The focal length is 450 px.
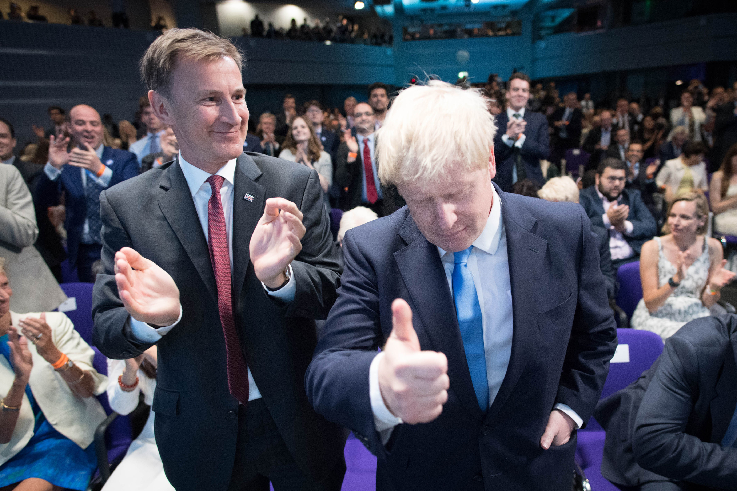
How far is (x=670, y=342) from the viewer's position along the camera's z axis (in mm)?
1476

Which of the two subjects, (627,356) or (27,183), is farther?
(27,183)

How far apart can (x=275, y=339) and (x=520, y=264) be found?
2.07 ft

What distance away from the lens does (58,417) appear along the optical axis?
6.40ft

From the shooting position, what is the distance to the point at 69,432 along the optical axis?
1.95 metres

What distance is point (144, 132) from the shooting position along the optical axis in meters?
7.10

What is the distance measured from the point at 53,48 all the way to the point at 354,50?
29.0 feet

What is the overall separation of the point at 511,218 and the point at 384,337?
1.26 ft

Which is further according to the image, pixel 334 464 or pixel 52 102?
pixel 52 102

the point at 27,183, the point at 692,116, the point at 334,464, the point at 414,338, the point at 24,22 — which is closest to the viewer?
the point at 414,338

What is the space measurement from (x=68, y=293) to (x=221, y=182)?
2240mm

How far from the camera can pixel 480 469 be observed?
3.34 feet

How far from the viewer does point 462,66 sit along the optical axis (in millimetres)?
17141

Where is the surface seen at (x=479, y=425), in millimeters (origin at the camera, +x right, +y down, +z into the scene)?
(240, 390, 980)

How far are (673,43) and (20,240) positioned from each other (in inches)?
586

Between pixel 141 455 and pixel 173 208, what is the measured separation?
1361mm

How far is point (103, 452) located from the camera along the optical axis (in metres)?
1.88

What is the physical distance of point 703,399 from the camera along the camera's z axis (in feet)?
4.65

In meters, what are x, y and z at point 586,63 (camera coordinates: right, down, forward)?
(6.83, -5.69, 14.19)

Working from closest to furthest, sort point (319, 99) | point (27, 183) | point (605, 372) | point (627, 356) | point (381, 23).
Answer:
point (605, 372) < point (627, 356) < point (27, 183) < point (319, 99) < point (381, 23)

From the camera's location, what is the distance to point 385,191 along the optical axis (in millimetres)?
3764

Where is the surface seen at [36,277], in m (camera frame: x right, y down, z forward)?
(-1.92, 0.19, 2.62)

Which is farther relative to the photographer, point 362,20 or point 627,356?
point 362,20
